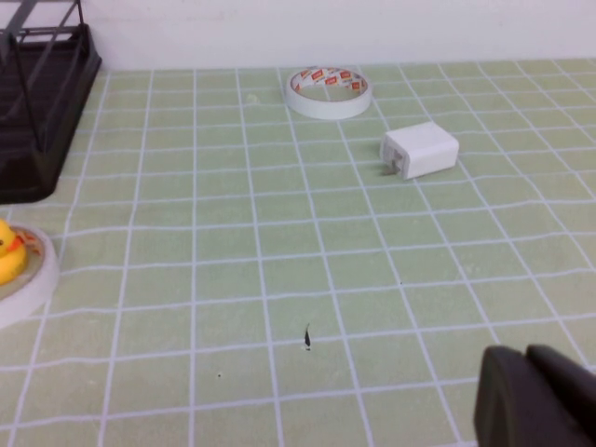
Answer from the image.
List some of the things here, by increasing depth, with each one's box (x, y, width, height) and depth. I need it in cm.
1. white tape roll: [0, 224, 60, 105]; 36.3 cm
2. white box: [380, 122, 79, 58]; 48.8 cm
3. black crate: [0, 0, 102, 204]; 58.6 cm
4. white tape roll: [285, 67, 87, 53]; 62.2 cm

